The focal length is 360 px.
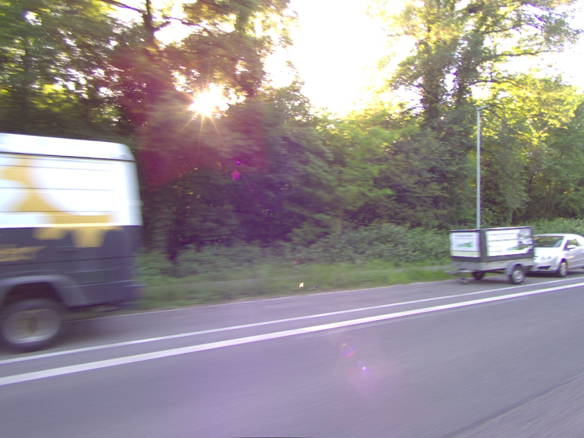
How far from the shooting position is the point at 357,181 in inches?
703

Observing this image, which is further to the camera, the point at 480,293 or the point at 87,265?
the point at 480,293

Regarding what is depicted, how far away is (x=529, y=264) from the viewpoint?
37.4 ft

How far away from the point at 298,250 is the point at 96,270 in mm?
10107

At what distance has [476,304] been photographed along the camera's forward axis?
7.28m

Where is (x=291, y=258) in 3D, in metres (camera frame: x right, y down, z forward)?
(-0.02, 1.48, 14.06)

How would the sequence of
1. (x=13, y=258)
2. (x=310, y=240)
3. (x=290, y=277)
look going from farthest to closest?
(x=310, y=240), (x=290, y=277), (x=13, y=258)

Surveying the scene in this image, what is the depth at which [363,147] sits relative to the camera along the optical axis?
17.3 m

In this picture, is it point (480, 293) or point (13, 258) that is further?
point (480, 293)

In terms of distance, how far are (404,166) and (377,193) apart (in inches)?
131

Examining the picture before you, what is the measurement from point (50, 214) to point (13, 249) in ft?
1.87

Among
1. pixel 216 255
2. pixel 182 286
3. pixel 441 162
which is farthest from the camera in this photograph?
pixel 441 162

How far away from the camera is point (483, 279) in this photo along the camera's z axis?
11.3 metres

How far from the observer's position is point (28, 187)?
4.42 metres

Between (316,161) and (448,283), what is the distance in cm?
768

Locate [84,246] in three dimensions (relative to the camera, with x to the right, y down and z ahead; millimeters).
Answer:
(-2781, 352, 4676)

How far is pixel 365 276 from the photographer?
35.9ft

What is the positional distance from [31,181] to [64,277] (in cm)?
126

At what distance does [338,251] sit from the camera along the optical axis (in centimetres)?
1619

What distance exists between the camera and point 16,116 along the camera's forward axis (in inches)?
507

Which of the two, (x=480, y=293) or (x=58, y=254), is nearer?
(x=58, y=254)

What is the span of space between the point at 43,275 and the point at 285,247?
34.0ft

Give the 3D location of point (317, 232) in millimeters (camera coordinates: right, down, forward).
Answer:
(1173, 620, 16839)
